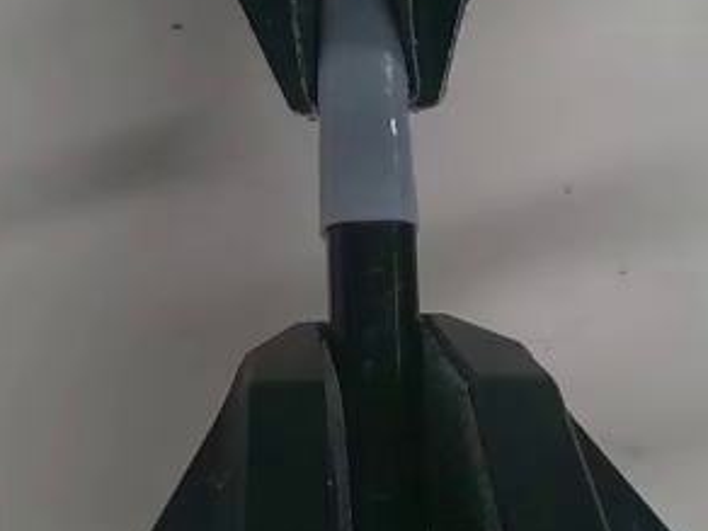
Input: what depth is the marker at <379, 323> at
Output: ~3.7 inches
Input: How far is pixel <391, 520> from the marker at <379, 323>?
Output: ~0.7 inches
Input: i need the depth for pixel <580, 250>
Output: ~6.5 inches
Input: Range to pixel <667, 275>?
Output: ~6.3 inches
